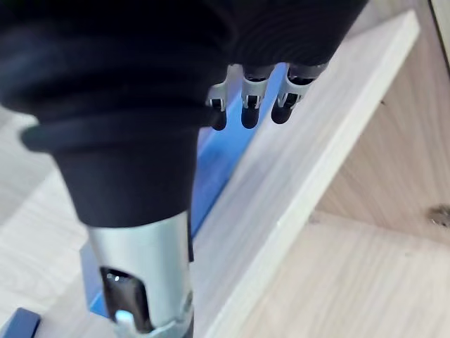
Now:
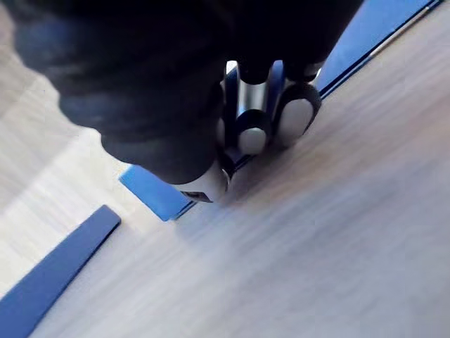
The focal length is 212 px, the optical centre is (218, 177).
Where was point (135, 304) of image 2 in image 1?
out of view
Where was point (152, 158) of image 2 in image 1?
on the gripper
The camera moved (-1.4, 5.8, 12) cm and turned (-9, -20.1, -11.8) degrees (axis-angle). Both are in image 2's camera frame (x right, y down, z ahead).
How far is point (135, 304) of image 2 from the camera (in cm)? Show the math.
Match in image 1: out of view, so can't triangulate
Estimated depth ≈ 11.4 cm
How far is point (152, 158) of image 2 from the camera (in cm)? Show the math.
Match in image 1: it moves with the camera, so can't triangulate
Estimated depth ≈ 7.3 cm
